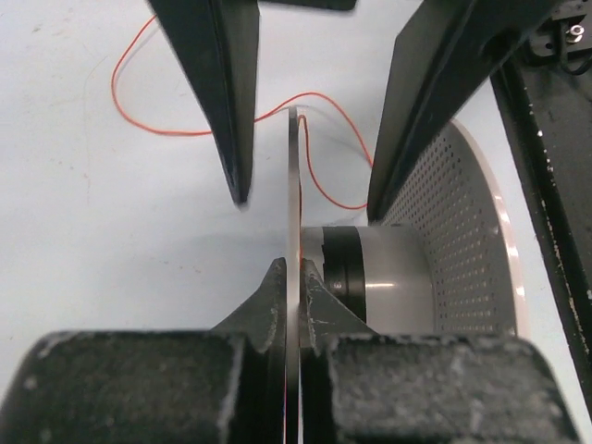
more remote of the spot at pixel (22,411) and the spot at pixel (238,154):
spot at pixel (238,154)
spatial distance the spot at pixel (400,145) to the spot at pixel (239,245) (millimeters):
225
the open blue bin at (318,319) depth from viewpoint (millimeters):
no open blue bin in this image
